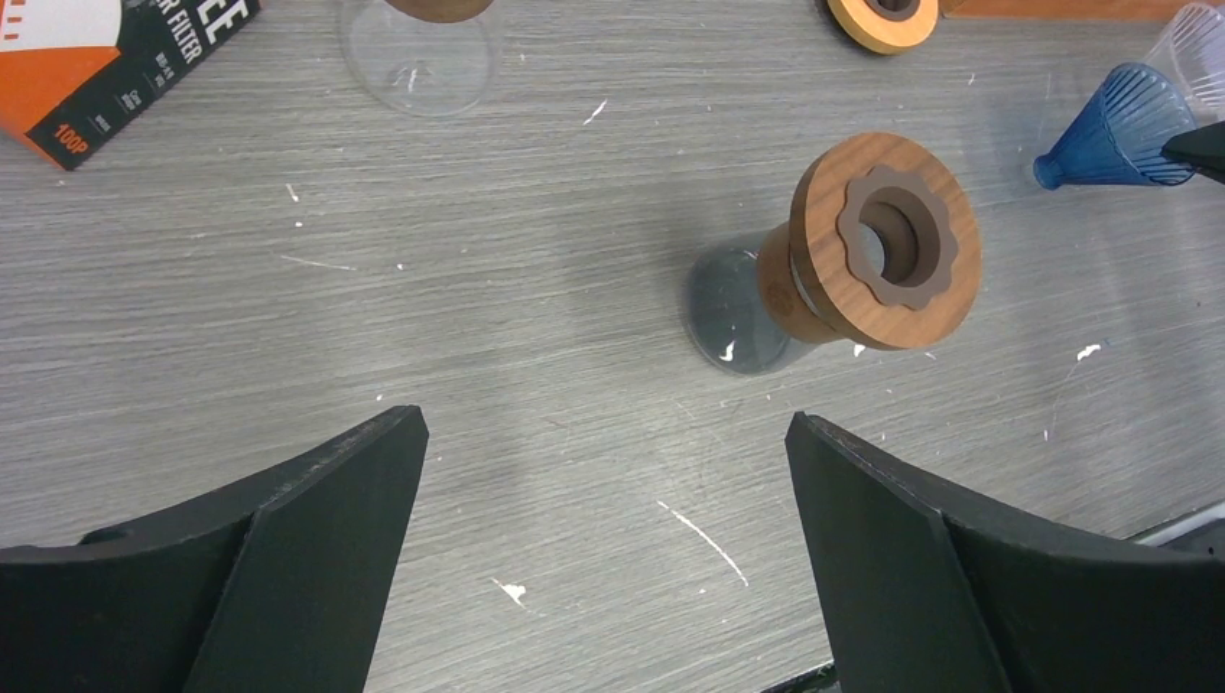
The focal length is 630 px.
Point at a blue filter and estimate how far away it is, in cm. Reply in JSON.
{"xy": [1137, 111], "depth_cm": 44.9}
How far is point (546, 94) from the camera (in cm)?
39.0
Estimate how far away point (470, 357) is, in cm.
35.0
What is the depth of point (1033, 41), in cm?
55.3
